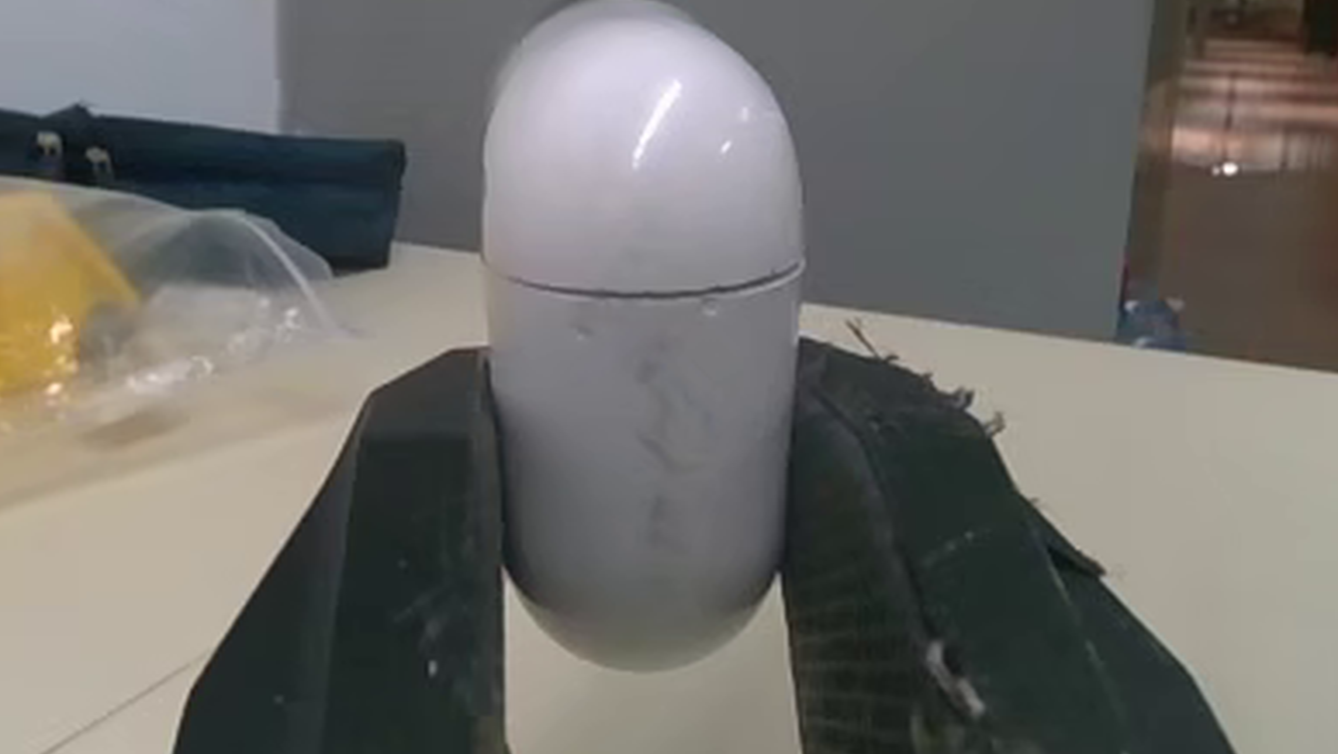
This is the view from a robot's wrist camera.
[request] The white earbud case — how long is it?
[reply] 4.3 cm
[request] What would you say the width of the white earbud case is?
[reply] 1.9 cm
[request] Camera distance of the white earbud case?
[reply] 8.0 cm
